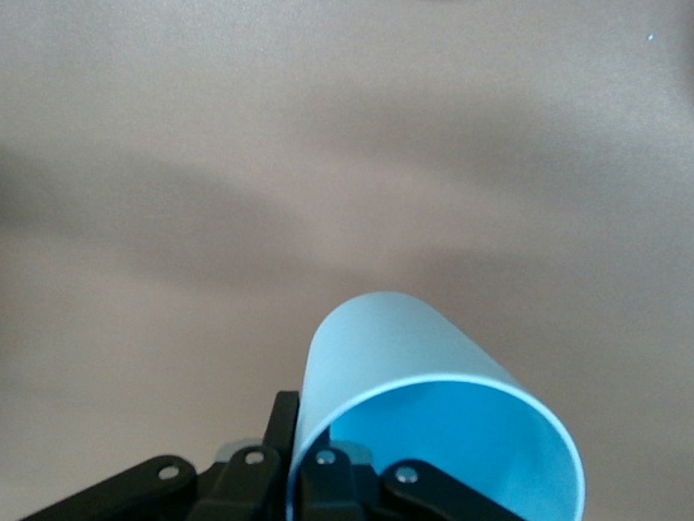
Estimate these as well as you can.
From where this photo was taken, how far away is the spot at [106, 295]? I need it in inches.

Maybe 12.2 in.

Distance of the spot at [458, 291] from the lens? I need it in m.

That's 0.308 m.

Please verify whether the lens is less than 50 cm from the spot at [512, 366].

yes

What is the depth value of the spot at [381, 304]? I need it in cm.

I'd say 19.2 cm.

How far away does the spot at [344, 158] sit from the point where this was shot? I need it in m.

Roughly 0.276 m from the viewpoint.

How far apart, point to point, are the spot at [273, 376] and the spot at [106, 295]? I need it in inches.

The distance is about 4.8 in.

